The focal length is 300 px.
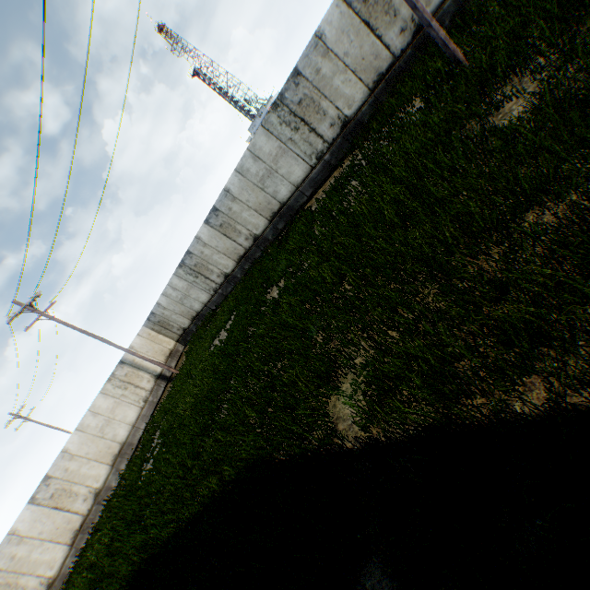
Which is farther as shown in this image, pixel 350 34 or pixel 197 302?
pixel 197 302

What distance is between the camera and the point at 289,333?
782 cm

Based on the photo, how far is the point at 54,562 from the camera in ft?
47.4

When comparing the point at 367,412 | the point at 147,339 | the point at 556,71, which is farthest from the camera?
the point at 147,339

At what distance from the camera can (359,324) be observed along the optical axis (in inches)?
216

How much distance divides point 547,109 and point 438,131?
2.57 m

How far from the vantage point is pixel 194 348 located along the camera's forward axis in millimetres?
18562

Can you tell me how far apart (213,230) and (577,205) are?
1572 cm

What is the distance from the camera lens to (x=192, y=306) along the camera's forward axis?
21312 millimetres

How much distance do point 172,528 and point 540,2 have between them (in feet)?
45.1

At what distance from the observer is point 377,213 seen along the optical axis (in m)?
6.75

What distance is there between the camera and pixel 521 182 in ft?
12.5

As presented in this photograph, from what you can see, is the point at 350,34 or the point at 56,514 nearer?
the point at 350,34

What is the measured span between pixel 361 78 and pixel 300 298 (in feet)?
30.1

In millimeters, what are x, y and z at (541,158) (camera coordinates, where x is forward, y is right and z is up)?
(3789, 3167, 1758)

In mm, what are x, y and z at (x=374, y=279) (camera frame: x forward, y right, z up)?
(5867, 1586, 303)

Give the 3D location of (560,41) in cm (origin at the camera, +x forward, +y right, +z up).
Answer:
(459, 412, 395)

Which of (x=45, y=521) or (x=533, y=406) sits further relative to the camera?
(x=45, y=521)

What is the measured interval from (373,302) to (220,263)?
1433cm

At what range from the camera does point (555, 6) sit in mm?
5117

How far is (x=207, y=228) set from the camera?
1662 cm

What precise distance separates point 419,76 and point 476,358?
10548 millimetres

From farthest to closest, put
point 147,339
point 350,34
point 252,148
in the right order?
point 147,339 → point 252,148 → point 350,34
